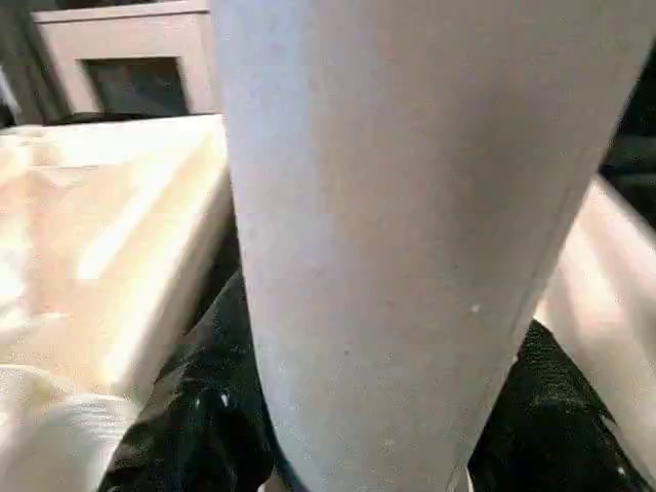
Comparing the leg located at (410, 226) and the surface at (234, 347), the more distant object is the surface at (234, 347).
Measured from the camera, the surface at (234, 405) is 7 centimeters away.
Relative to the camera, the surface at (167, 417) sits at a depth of 6 centimeters.
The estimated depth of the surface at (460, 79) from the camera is 4 centimeters.
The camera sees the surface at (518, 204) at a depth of 4 centimeters.
